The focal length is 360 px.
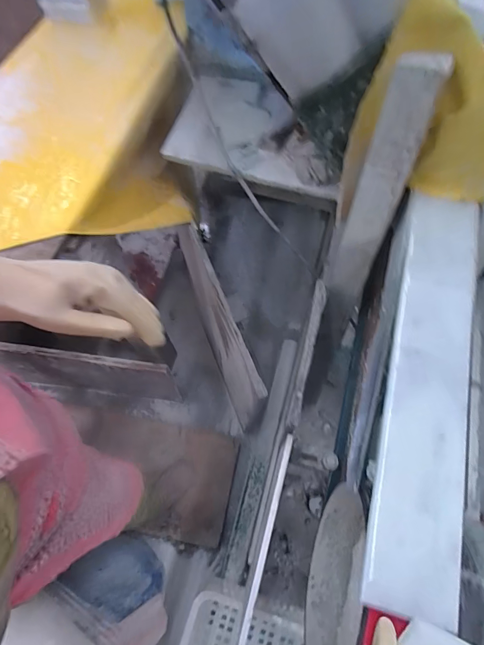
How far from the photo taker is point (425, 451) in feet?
1.418

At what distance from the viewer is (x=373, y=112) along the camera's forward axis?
0.514 m

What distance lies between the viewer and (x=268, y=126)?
703 mm

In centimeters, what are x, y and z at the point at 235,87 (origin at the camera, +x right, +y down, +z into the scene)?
(-1.4, -52.4, 79.5)

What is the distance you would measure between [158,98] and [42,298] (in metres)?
0.607

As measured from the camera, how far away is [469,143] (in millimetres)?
522

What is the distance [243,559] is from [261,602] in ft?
0.342

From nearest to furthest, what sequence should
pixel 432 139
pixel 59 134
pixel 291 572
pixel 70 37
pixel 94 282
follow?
pixel 94 282
pixel 432 139
pixel 59 134
pixel 70 37
pixel 291 572

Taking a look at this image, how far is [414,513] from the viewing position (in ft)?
1.337

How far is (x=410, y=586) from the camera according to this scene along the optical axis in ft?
1.222

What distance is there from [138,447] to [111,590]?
444 mm

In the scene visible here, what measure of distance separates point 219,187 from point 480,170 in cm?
108.2

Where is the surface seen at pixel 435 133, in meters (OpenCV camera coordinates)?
(0.284, -0.278, 0.523)

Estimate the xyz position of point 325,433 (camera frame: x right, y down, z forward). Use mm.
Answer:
(280, 374, 1192)

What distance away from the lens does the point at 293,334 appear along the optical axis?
3.647ft

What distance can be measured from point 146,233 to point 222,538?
0.961 metres

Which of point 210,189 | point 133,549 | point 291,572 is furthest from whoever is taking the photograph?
point 210,189

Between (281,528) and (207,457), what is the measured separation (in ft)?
1.046

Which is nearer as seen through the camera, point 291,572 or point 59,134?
point 59,134

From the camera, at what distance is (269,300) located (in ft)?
4.418

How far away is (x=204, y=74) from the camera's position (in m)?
0.785

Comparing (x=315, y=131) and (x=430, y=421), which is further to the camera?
(x=315, y=131)

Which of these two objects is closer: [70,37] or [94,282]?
[94,282]
